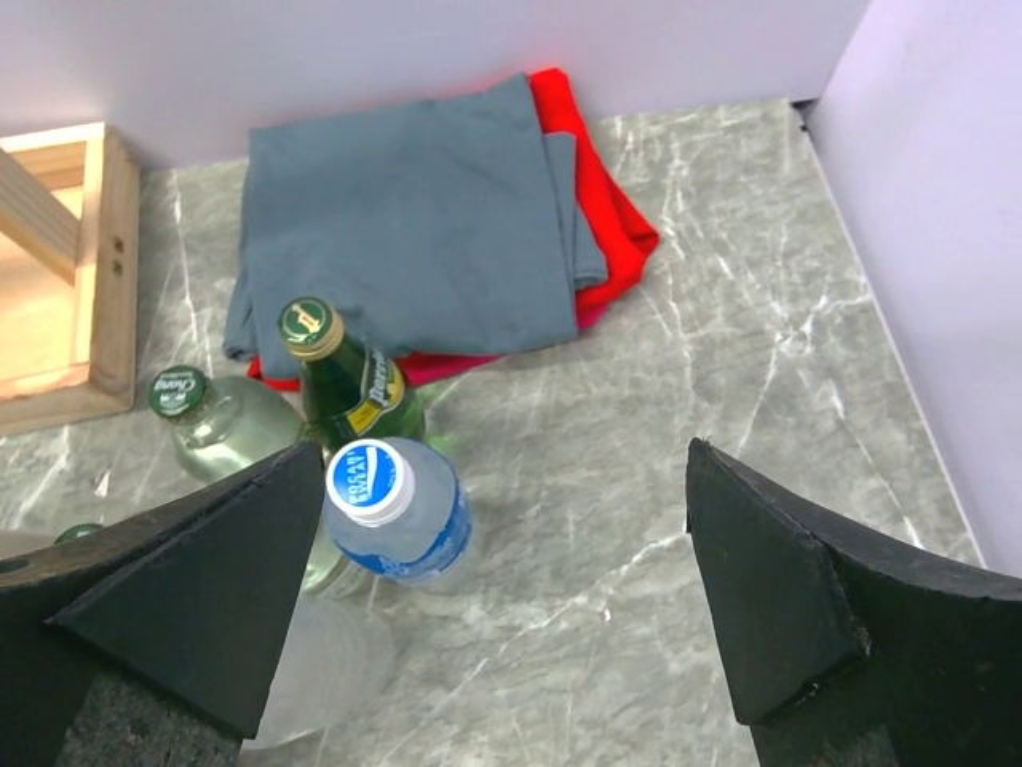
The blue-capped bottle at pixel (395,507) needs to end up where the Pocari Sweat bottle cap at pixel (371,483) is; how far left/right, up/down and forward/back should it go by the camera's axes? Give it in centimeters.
Left 0.8 centimeters / up 1.0 centimeters / back 0.6 centimeters
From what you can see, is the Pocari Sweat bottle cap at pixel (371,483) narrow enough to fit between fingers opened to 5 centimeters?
Yep
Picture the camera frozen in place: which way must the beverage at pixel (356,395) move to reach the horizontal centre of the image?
Right
